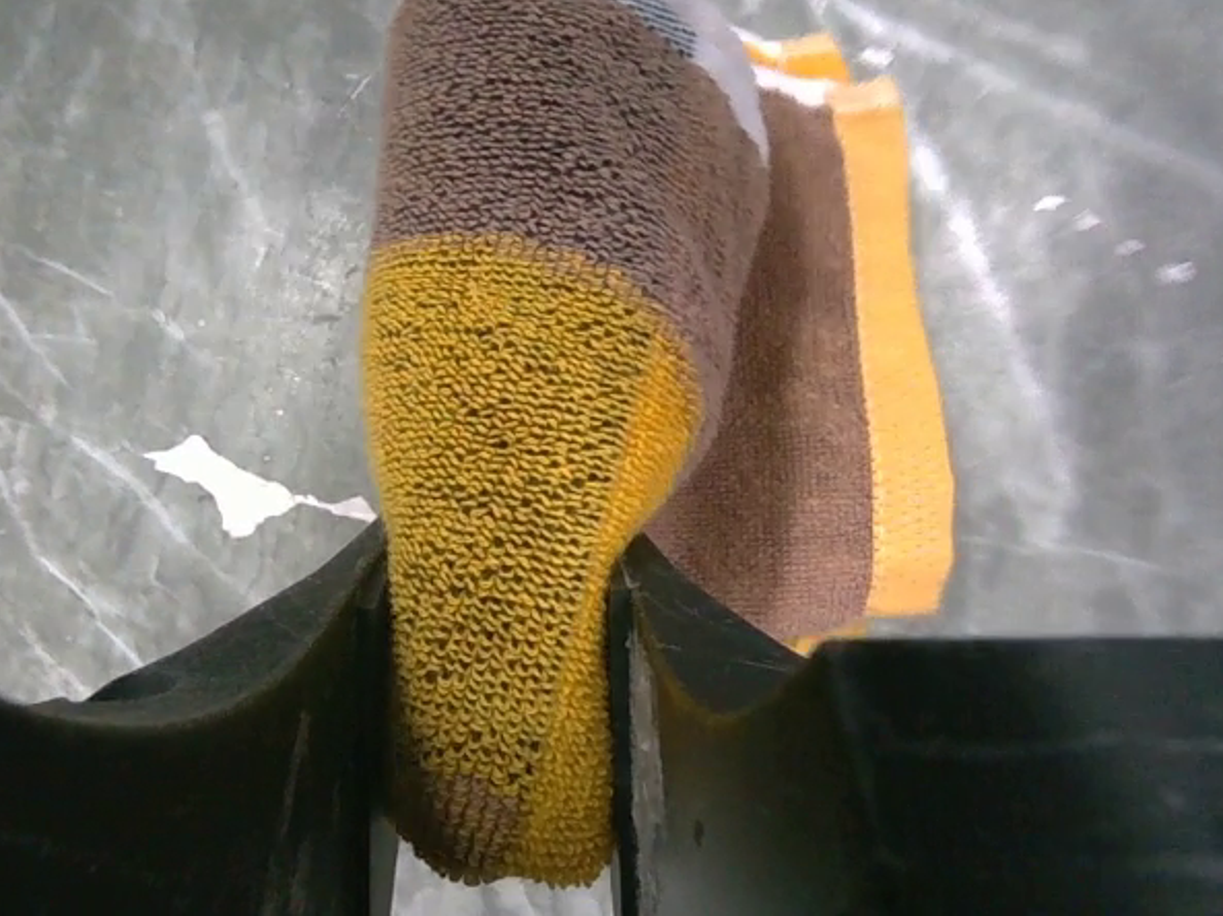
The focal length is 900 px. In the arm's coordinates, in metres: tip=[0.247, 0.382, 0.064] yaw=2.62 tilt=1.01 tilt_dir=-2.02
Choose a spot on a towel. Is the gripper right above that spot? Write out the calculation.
Towel: at (603, 236)
Spot straight below the gripper: (509, 529)
Offset right in the picture ≈ 0.018 m
Offset up in the picture ≈ 0.038 m
Picture right, in the arm's axes = (cos(yaw), sin(yaw)) = (cos(2.62), sin(2.62)) = (-0.867, 0.498)
Picture up, in the arm's axes = (-sin(yaw), cos(yaw)) = (-0.498, -0.867)
Move = offset right × picture right + offset up × picture up = 0.018 × (-0.867, 0.498) + 0.038 × (-0.498, -0.867) = (-0.035, -0.024) m
Goal = tip + move = (0.247, 0.382) + (-0.035, -0.024) = (0.212, 0.358) m
Distance to move = √((-0.035)² + (-0.024)²) = 0.042 m
Lined up (within 0.02 m)? 0.042 ≥ 0.02, so no
